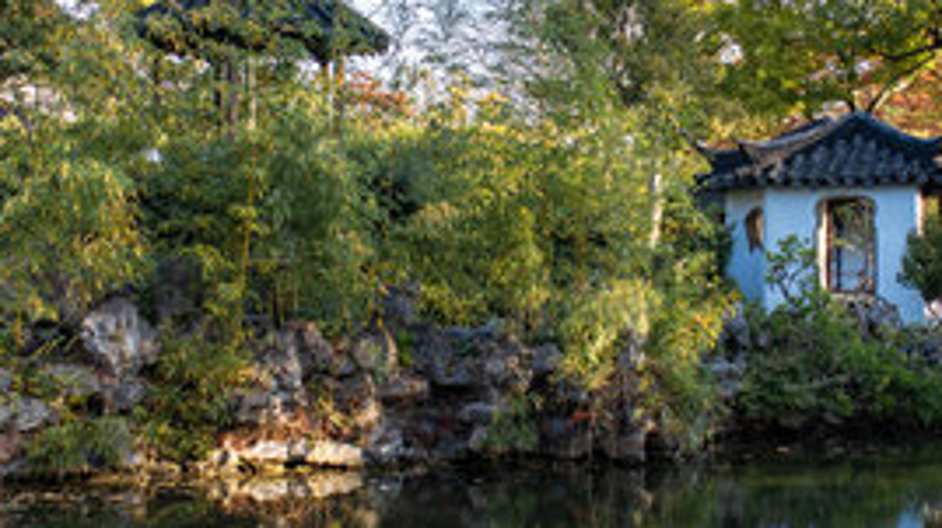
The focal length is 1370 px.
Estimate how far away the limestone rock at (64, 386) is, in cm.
918.8
